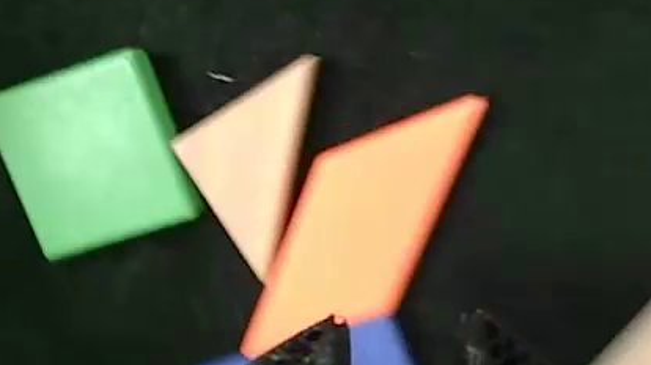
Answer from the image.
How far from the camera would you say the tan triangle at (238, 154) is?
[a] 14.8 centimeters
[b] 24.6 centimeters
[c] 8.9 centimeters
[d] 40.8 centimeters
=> a
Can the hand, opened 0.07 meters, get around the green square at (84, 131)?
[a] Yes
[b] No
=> a
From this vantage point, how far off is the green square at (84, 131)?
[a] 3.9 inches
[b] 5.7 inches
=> b
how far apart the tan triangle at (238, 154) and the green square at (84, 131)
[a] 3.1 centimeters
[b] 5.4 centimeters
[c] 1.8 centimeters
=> a
